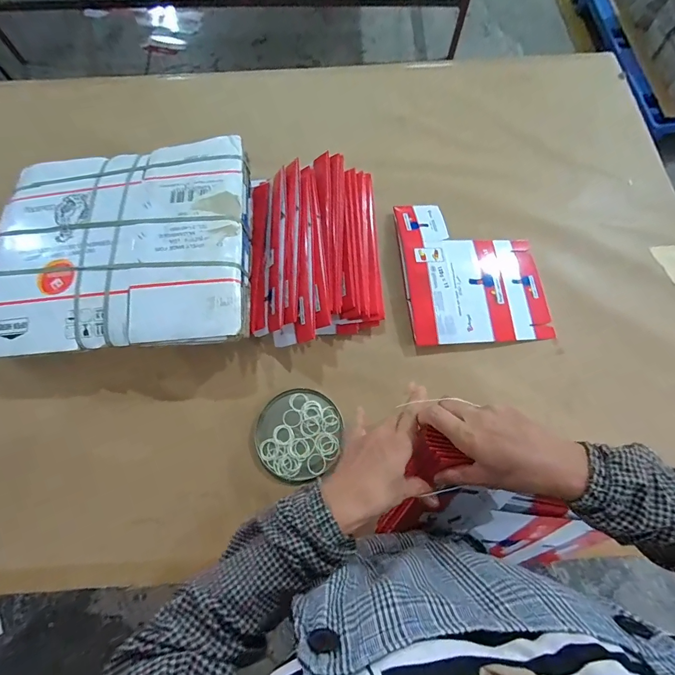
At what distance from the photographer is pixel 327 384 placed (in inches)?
29.18

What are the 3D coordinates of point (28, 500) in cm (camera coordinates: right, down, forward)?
(-79.7, 42.0, 94.0)

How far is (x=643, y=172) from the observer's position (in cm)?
90.2

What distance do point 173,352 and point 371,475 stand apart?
1.854 feet

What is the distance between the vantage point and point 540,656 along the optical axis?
0.214m

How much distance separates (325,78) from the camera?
0.941m

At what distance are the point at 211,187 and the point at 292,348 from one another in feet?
1.205

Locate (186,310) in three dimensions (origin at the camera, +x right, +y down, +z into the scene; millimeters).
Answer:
(-277, -50, 670)

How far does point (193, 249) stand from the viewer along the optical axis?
2.297 ft

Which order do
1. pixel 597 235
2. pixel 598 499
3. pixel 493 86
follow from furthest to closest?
pixel 493 86 → pixel 597 235 → pixel 598 499

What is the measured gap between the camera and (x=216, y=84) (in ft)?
2.929

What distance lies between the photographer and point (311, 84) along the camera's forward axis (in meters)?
0.942

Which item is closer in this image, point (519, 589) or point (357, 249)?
point (519, 589)

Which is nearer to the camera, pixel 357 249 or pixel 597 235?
pixel 357 249

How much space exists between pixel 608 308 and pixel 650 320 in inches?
3.25

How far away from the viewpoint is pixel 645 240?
2.745ft

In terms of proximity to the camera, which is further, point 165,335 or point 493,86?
point 493,86

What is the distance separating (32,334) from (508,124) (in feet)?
3.953

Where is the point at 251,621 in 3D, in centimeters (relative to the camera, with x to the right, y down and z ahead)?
(-7.3, 24.3, 31.1)

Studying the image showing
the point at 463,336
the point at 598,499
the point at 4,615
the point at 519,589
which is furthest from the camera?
the point at 4,615

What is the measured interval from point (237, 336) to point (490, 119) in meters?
0.872

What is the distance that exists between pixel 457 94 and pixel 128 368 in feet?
3.410

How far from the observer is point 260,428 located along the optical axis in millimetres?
720
